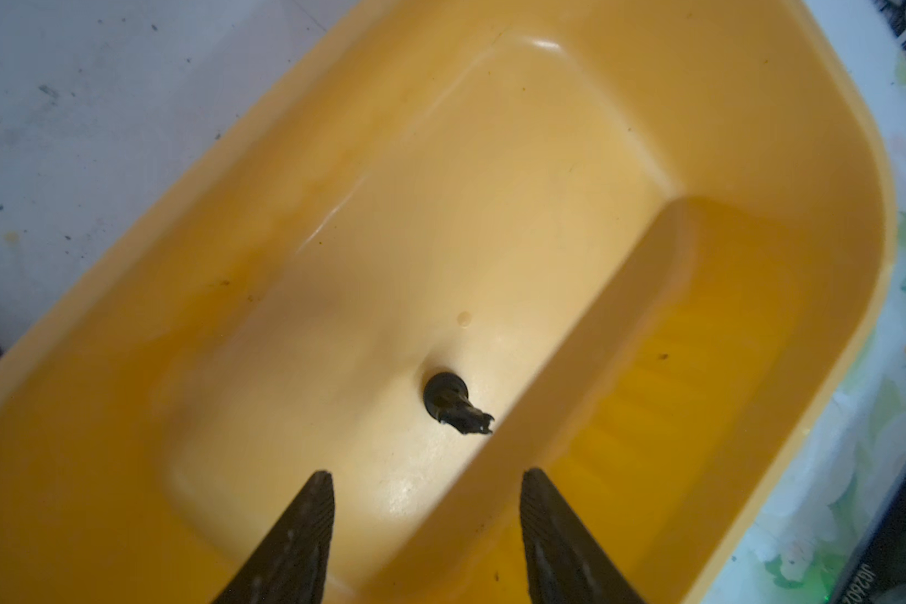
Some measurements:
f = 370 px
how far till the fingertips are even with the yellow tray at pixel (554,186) 97 millimetres
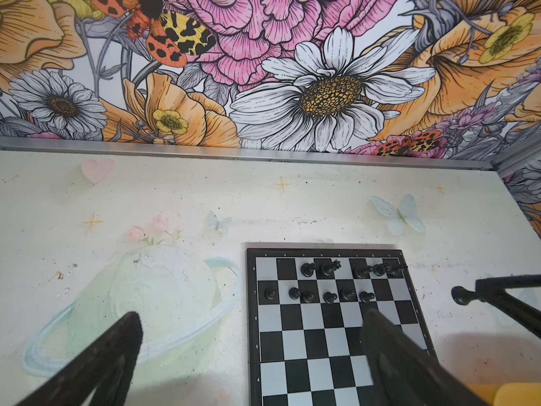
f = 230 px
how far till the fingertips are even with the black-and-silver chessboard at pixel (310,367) 114 millimetres
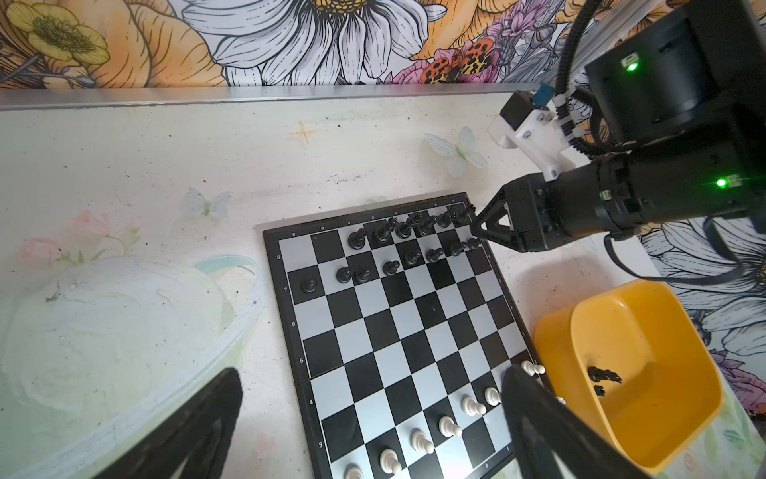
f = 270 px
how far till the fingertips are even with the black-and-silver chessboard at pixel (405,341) 145 millimetres
